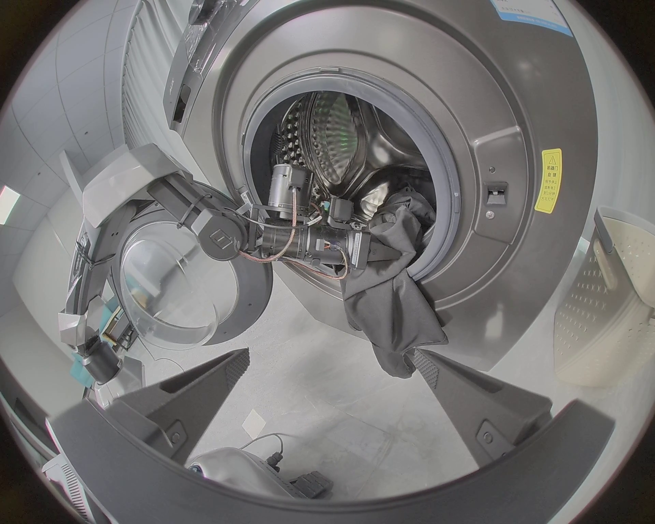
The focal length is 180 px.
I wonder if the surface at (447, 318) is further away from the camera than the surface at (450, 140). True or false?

True

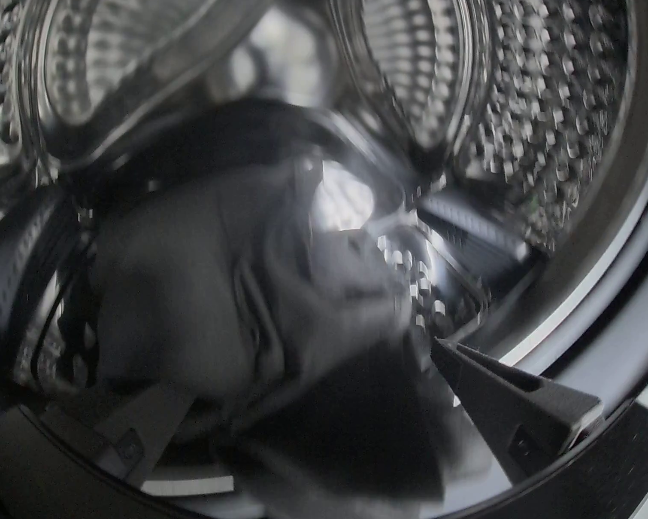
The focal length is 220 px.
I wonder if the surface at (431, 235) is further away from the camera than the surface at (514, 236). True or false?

True

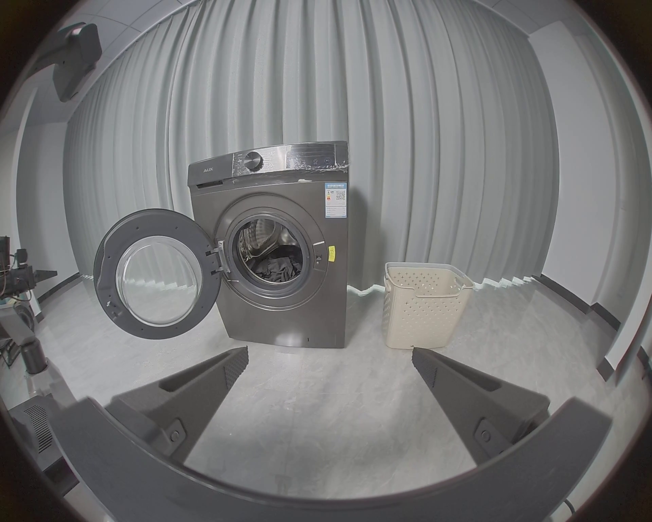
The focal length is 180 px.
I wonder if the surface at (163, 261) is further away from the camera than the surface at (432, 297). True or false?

True

